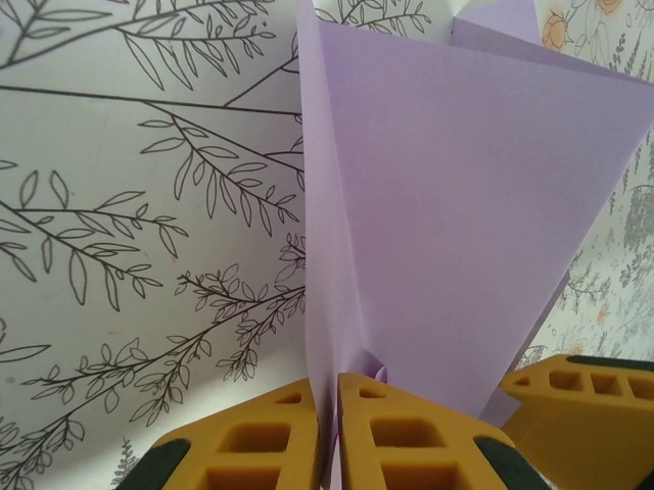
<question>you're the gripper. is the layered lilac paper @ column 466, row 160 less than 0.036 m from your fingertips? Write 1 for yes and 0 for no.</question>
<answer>0</answer>
